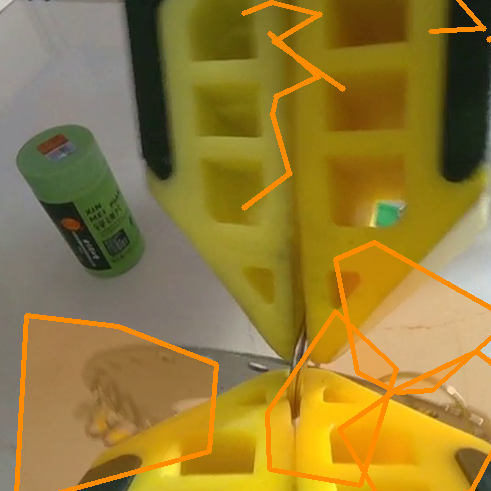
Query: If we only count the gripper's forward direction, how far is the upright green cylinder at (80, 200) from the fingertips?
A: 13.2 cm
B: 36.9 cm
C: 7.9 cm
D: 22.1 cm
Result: D: 22.1 cm
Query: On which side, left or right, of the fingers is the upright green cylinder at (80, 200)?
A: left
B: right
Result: A: left
